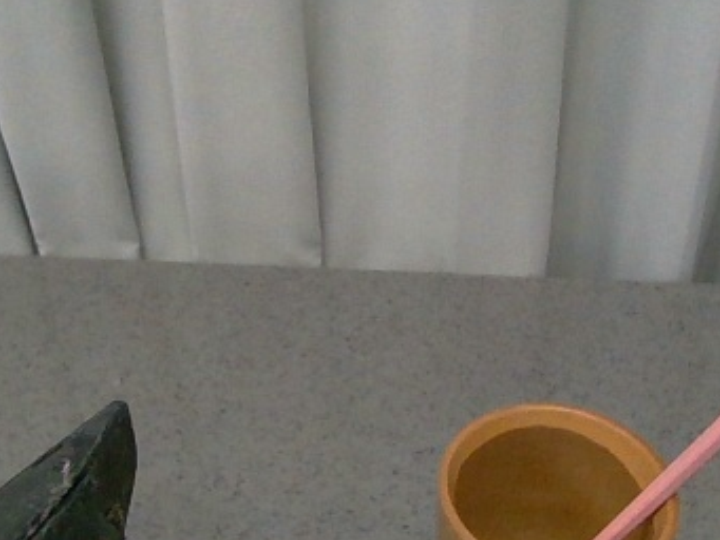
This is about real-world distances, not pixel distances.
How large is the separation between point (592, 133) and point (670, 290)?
127 mm

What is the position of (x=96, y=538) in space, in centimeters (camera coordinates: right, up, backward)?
(-2.8, -2.8, -9.1)

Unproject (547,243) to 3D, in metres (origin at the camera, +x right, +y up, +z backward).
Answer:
(0.143, 0.020, -0.633)

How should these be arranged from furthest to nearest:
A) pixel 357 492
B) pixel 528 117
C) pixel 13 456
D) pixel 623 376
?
pixel 528 117
pixel 623 376
pixel 13 456
pixel 357 492

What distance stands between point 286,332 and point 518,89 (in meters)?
0.22

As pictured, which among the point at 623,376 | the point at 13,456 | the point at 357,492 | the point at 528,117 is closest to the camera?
the point at 357,492

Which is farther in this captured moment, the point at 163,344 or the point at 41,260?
the point at 41,260

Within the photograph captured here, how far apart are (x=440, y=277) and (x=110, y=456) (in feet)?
1.75

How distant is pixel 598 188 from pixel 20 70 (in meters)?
0.41

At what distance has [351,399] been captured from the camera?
51.6cm

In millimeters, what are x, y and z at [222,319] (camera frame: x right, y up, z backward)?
(-94, -34, -585)

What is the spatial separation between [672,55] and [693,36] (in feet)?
0.06

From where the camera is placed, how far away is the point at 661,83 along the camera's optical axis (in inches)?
21.82

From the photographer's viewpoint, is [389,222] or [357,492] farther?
[389,222]

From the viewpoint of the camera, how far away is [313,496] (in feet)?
1.49

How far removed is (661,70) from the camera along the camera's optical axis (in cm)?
54.9

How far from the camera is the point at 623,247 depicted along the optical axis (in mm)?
633

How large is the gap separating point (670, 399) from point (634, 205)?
163 mm

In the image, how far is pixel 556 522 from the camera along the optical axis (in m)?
0.34

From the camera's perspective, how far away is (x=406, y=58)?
21.82 inches

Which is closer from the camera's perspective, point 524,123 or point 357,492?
point 357,492

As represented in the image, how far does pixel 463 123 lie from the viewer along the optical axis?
0.56 m

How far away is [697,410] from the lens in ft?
1.65
